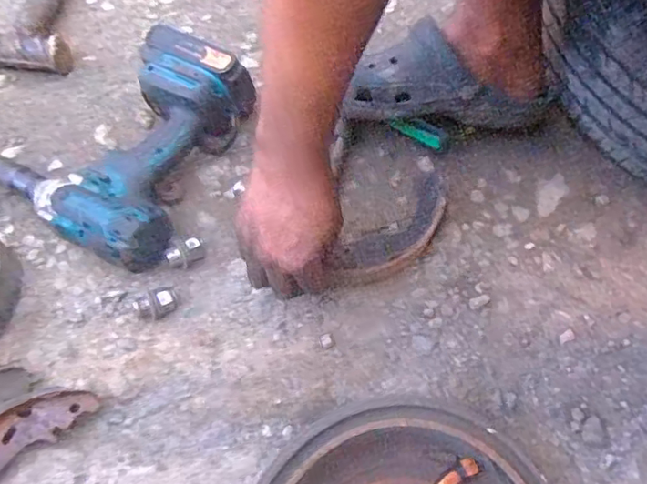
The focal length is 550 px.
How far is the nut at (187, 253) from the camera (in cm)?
53.2
